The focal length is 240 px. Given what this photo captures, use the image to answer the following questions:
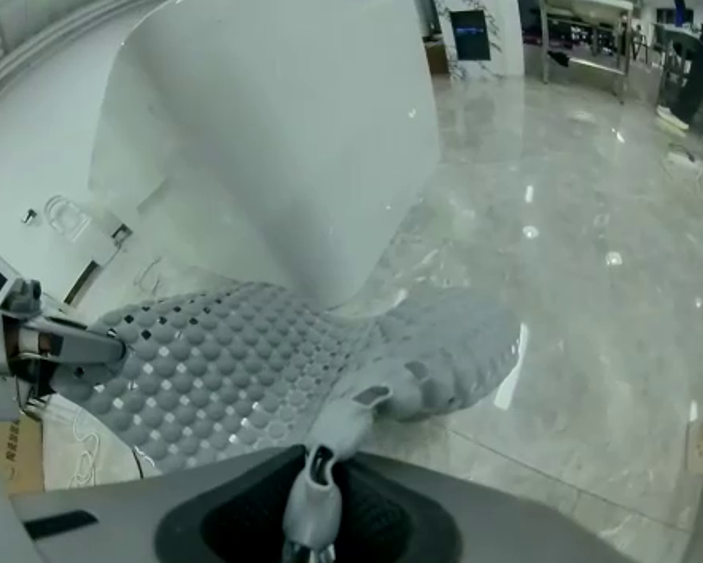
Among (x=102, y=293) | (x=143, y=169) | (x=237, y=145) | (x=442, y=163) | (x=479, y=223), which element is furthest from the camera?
(x=102, y=293)

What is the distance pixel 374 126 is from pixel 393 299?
359mm

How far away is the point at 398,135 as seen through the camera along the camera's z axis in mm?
551

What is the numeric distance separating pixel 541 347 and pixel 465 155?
2.475ft

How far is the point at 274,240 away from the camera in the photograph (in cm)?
39.8

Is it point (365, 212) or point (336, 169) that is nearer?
point (336, 169)

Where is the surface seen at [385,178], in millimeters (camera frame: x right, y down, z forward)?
(80, -235, 546)

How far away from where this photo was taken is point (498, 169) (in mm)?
740

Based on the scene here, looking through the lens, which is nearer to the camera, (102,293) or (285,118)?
(285,118)

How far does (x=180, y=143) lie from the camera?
271 millimetres

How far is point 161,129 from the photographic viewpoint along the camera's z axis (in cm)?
25.9

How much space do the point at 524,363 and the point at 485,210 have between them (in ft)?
1.39

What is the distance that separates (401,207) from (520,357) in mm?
455

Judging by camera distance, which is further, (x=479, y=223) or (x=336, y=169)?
(x=479, y=223)

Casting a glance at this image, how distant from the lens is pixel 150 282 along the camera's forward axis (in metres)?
1.00

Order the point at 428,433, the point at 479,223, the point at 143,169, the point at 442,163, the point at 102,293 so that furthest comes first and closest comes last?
the point at 102,293
the point at 442,163
the point at 479,223
the point at 143,169
the point at 428,433

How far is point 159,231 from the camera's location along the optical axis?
0.75 m

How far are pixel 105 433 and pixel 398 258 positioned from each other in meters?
1.11

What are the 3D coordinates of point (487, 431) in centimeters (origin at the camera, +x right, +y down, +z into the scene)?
(22.2, 22.2, 30.7)

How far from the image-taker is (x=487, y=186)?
0.69 meters

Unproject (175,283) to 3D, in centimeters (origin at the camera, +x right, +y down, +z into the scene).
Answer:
(-75.2, -1.8, 87.8)

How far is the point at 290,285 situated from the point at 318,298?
0.225ft

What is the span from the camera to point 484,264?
0.52 m
